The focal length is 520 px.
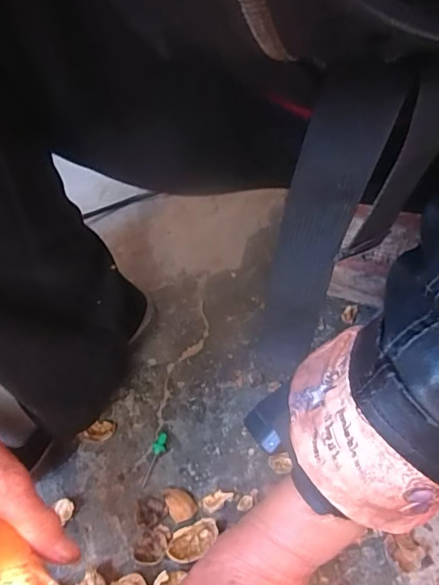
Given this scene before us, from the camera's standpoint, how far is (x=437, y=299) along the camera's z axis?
0.20 meters

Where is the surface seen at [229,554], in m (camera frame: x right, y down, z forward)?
(0.005, 0.136, 0.250)

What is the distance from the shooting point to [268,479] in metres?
0.34

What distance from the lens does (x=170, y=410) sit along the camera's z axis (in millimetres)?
385

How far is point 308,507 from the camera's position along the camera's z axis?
24.0 centimetres

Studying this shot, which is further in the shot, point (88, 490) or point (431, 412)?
point (88, 490)

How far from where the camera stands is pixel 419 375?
0.20 metres

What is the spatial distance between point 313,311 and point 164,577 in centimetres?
18.4

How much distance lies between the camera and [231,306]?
449 millimetres

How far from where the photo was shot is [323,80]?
21.0cm

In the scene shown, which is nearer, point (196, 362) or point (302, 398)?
point (302, 398)

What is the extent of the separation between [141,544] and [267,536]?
0.347 feet

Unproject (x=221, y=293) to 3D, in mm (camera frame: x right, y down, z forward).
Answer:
(3, 3, 461)

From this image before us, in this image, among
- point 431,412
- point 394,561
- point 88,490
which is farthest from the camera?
point 88,490

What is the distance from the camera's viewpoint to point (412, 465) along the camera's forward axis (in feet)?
0.67

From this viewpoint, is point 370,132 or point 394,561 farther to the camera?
point 394,561

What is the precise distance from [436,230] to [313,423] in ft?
0.33

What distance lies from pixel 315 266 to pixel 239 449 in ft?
0.53

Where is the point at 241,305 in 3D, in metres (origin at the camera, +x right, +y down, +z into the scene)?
(0.019, 0.013, 0.448)

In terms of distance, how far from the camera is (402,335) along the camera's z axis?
212 mm

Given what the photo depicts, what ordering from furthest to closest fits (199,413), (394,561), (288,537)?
(199,413), (394,561), (288,537)

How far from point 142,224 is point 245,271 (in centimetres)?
12.0

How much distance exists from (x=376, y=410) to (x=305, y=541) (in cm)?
8.6
